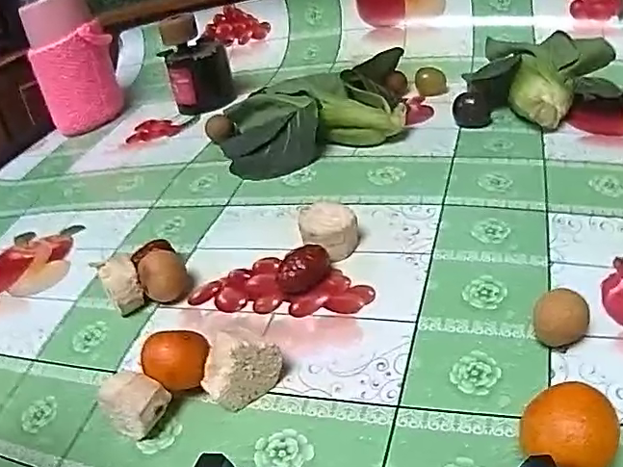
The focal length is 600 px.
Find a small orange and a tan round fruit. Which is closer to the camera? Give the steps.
Small orange: at (570, 423), depth ≈ 17.8 cm
Tan round fruit: at (559, 318), depth ≈ 23.0 cm
Compare the depths: 17.8 < 23.0
Answer: small orange
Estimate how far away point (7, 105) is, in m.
1.28
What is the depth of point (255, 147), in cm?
40.0
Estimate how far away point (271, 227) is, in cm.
33.7
